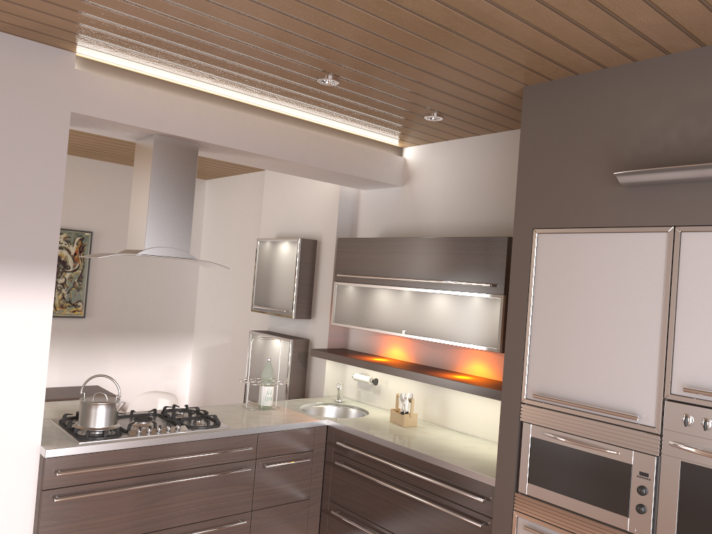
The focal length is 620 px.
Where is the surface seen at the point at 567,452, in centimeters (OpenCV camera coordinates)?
(86, 76, 252)

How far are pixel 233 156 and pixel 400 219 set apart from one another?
1.23m

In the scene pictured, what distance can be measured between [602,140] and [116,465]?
260 cm

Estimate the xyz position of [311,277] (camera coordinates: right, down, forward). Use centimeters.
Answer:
(-33, 8, 464)

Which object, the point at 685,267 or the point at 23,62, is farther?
the point at 23,62

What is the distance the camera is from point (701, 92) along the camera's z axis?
7.30 ft

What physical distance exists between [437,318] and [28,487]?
2.17m

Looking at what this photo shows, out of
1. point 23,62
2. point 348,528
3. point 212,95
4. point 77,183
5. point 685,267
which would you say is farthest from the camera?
point 77,183

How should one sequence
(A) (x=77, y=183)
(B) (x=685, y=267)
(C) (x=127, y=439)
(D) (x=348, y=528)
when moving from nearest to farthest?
(B) (x=685, y=267) < (C) (x=127, y=439) < (D) (x=348, y=528) < (A) (x=77, y=183)

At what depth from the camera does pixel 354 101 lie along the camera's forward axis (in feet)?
10.6

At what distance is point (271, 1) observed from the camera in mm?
2135

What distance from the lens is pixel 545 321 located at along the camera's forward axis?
104 inches

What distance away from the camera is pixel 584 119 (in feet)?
8.43

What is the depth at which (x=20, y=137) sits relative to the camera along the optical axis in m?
2.69

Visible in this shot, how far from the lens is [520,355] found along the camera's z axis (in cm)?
272

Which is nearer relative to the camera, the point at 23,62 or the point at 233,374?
the point at 23,62

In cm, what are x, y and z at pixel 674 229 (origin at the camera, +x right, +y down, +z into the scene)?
(117, -14, 227)

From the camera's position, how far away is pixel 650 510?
2.25 meters

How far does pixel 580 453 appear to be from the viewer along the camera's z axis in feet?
8.11

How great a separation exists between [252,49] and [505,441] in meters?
2.03

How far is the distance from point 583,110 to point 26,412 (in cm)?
275

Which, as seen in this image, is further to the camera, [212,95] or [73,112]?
[212,95]

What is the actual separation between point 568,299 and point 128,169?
184 inches
